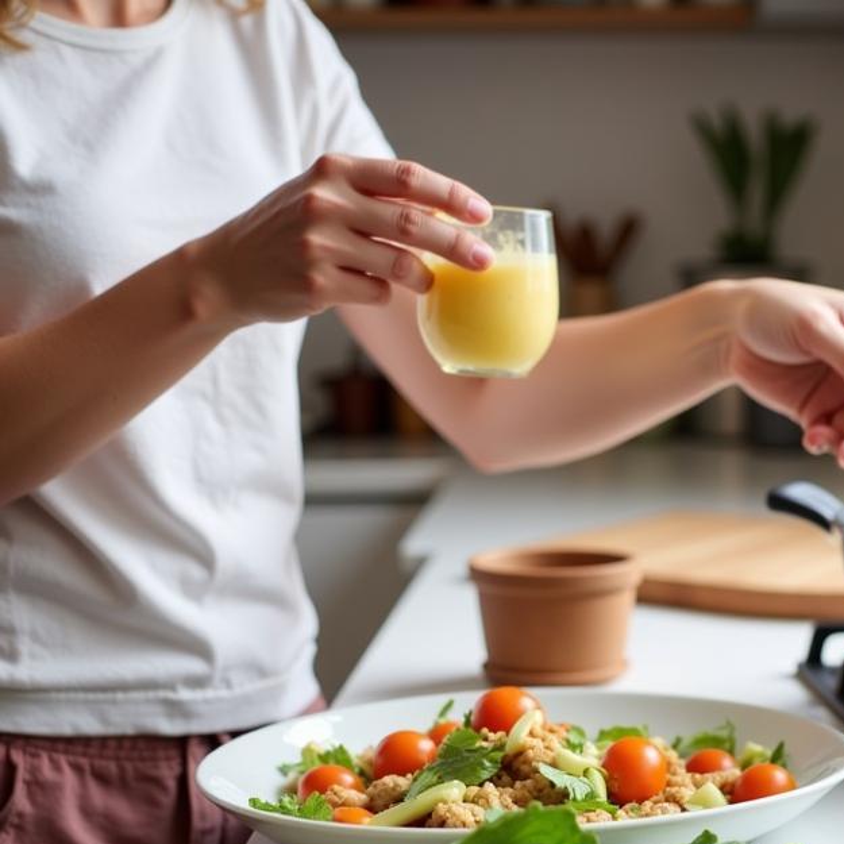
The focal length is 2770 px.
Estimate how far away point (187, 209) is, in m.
1.761
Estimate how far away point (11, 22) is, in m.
1.673
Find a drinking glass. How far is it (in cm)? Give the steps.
Position in the image: (496, 300)
Endpoints: (457, 373), (540, 211)
Size in pixels = sqrt((540 - 457)**2 + (373 - 211)**2) = 182 px
Physical size ~ 10.7 cm
Depth = focal length * physical size / size in pixels = 2770 * 10.7 / 182 = 162.9 cm
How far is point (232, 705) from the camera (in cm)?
178.6
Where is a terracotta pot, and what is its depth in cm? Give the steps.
Position in the image: (555, 613)
Endpoints: (480, 611), (628, 617)
Size in pixels = sqrt((628 - 480)**2 + (617 - 611)**2) = 148 px
Physical size ~ 9.6 cm
Depth = focal length * physical size / size in pixels = 2770 * 9.6 / 148 = 179.7 cm
